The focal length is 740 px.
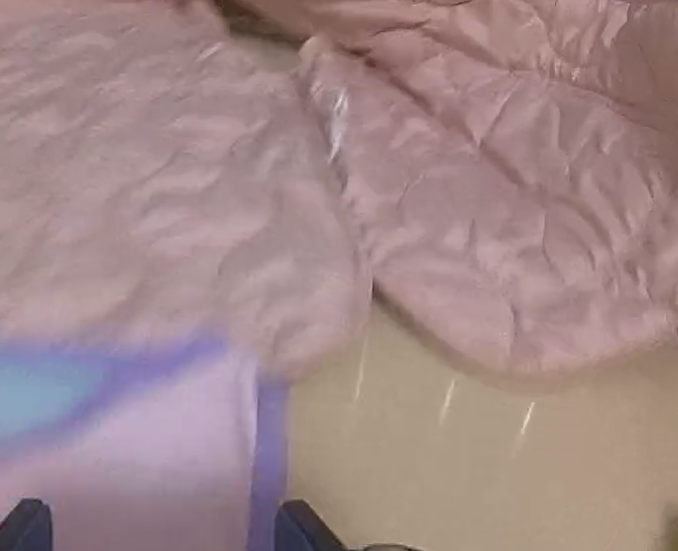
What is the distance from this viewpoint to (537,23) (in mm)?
480

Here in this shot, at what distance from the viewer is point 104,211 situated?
363mm

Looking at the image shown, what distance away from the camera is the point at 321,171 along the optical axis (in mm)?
407

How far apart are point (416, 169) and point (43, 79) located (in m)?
0.289

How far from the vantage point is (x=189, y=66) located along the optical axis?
21.32 inches

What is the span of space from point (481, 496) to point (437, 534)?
25 millimetres

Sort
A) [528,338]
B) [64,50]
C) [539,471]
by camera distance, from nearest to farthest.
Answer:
1. [539,471]
2. [528,338]
3. [64,50]

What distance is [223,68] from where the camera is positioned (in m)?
0.543

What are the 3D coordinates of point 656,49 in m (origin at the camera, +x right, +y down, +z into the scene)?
(0.177, -0.123, 0.364)

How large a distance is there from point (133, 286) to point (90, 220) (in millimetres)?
64

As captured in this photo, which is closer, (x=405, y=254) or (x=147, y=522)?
(x=147, y=522)

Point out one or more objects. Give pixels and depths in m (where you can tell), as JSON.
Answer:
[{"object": "dusty-pink quilted jacket", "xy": [68, 142], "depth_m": 0.425}, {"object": "purple hem", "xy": [262, 518]}, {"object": "beige table", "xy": [485, 419], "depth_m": 0.284}]

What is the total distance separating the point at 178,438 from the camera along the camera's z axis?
0.252m

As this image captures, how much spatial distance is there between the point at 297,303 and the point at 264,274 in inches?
1.07

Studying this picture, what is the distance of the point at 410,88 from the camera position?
0.539 m

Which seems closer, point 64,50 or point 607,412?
point 607,412

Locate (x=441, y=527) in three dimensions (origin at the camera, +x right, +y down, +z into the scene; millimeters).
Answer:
(37, 83, 238)

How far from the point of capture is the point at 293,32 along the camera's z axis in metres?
0.603
